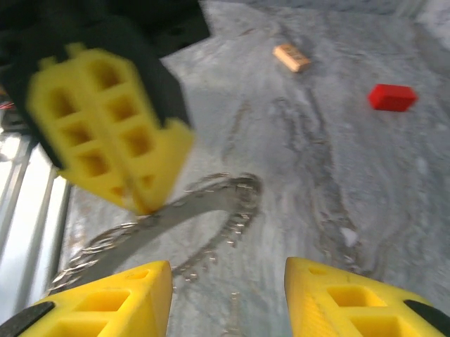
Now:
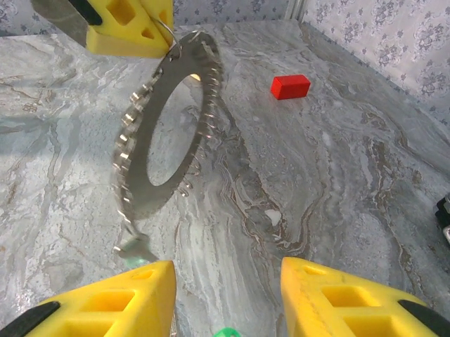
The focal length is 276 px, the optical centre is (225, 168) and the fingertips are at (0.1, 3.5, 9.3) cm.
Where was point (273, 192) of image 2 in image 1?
[352, 210]
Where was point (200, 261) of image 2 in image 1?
[268, 263]
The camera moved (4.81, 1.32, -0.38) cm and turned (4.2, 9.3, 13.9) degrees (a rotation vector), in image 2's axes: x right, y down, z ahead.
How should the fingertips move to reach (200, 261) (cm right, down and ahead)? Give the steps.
Same point in image 1: (268, 263)
Lens distortion: small
With the camera's turn undone = (268, 263) rotated by (-4.2, -9.3, -13.9) degrees = (248, 276)
Disparity in x = 248 - 200 = 48 px
Pixels from centre = 248 - 225 = 23 px
Depth = (focal length * move right - pixels from centre * move ahead) / disparity = (276 * 4.81 - 23 * (-0.38)) / 48 = (1327.56 - (-8.74)) / 48 = 1336.3 / 48 = 27.8 cm
Right of the camera = (x - centre x) * depth / focal length = (200 - 225) * 27.8 / 276 = -2.5 cm
Down from the camera = (y - centre y) * depth / focal length = (261 - 168) * 27.8 / 276 = 9.4 cm
Offset = (right, down, depth) - fingertips = (-2.5, 9.4, 27.8) - (0.1, 3.5, 9.3) = (-2.6, 5.9, 18.5) cm
Is that point where the fingertips would close? no
